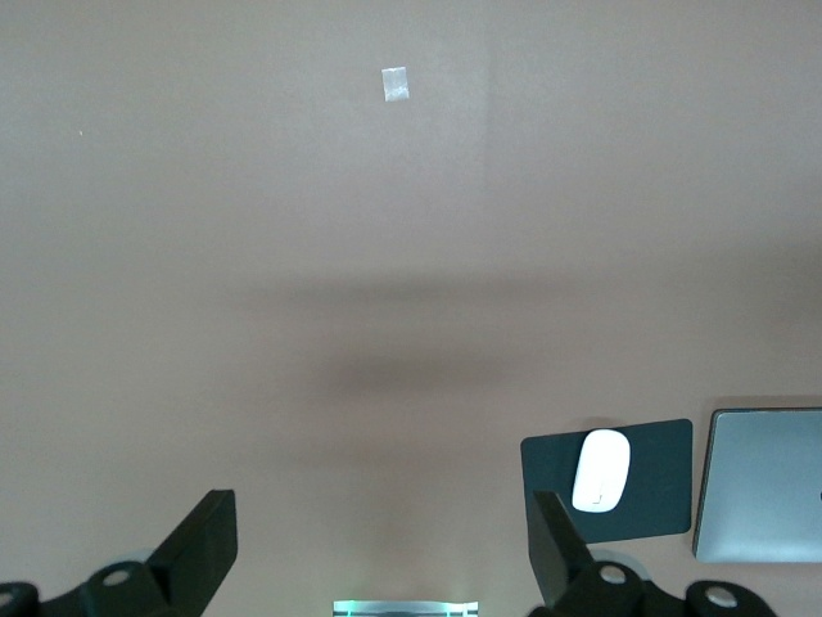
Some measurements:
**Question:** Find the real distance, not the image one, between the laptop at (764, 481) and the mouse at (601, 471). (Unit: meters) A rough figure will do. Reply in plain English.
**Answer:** The distance is about 0.21 m.

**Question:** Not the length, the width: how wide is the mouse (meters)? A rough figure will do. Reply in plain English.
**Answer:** Maybe 0.06 m.

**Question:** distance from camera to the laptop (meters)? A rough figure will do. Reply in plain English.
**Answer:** 0.61 m.

